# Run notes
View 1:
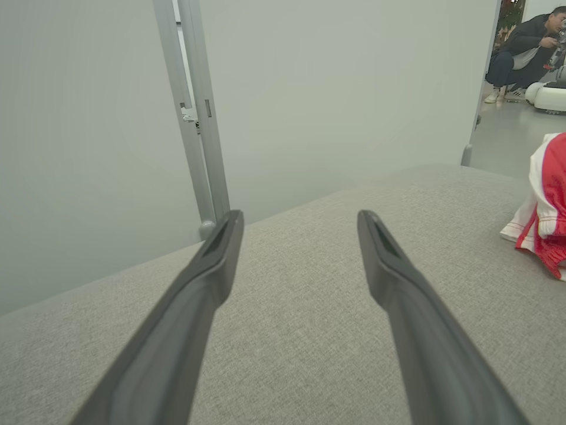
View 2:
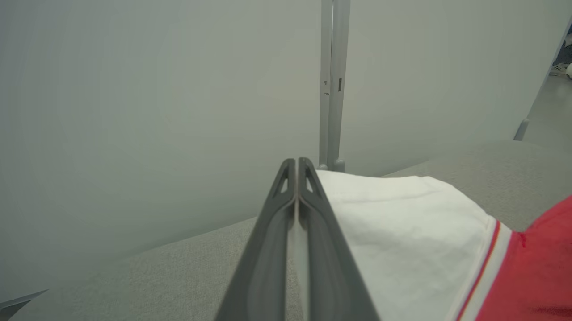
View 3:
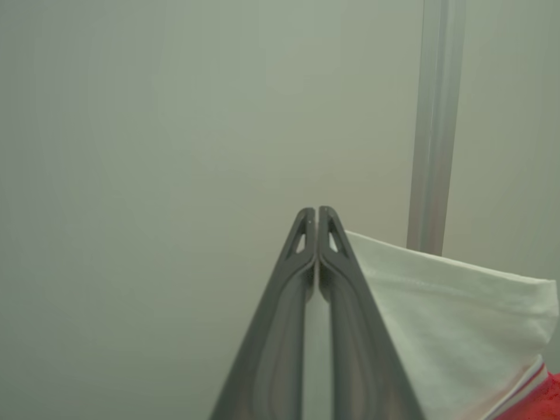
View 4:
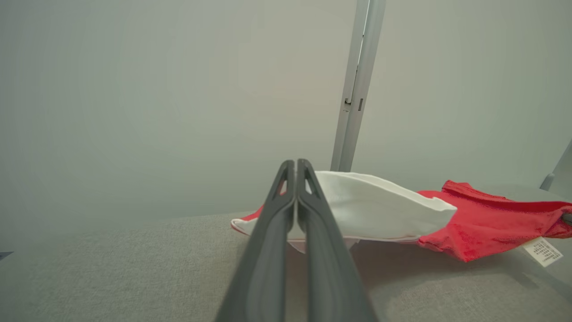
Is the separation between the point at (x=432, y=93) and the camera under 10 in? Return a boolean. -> False
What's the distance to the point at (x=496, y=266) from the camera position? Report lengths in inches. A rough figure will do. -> 11 in
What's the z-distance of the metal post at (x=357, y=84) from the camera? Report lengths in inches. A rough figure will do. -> 23 in
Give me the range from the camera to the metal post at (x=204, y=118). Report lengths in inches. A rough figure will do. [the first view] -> 23 in
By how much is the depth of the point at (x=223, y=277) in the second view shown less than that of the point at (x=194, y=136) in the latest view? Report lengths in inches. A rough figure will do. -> 11 in
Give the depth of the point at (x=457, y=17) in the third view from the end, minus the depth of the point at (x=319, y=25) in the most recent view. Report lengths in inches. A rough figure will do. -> 3 in
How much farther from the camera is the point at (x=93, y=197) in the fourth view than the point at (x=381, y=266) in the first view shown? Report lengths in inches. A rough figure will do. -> 19 in
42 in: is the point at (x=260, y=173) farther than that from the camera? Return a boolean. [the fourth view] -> False
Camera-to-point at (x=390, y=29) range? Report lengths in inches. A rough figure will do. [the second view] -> 22 in
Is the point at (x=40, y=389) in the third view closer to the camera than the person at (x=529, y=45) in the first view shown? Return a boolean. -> True
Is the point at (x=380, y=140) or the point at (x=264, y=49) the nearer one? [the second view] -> The point at (x=264, y=49)
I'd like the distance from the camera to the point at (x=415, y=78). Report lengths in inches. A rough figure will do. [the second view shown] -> 25 in
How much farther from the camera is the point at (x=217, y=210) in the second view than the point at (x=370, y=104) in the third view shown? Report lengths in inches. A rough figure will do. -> 7 in
